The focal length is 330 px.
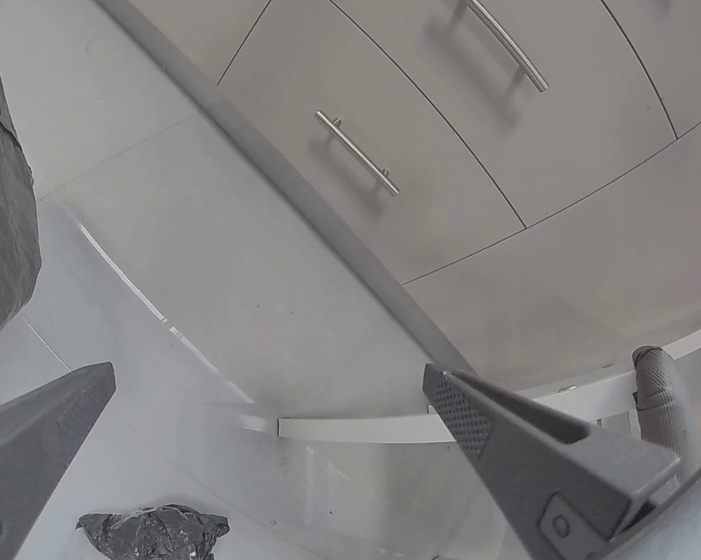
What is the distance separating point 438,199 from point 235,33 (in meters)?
0.373

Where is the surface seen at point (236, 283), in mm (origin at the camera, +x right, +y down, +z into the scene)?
(-171, 9, 478)

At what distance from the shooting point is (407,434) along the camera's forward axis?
32.2 cm

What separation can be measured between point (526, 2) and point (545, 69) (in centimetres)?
7.2

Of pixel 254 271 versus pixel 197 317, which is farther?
pixel 254 271

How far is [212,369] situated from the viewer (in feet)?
1.363

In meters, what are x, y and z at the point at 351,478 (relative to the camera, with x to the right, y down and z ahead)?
(0.015, 0.332, 0.527)

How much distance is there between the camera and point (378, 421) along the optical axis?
0.349m

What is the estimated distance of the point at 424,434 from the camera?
31.0 cm

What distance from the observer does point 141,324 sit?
35.9 cm

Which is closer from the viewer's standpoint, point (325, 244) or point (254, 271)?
point (254, 271)

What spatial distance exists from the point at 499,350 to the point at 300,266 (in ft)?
1.296

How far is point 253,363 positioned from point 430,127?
40.1 centimetres

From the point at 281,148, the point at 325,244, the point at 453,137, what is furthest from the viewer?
the point at 325,244

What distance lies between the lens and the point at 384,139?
16.18 inches

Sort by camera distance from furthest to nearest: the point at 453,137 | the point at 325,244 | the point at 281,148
1. the point at 325,244
2. the point at 281,148
3. the point at 453,137

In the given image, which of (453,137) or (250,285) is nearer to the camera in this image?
(453,137)

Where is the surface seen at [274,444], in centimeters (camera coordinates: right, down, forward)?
(-9.8, 24.0, 44.9)

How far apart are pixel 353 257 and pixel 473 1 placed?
18.54 inches

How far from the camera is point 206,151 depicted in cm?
50.0

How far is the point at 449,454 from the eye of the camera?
72.7cm

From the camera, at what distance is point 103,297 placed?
1.084 ft

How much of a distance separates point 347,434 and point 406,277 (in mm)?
280
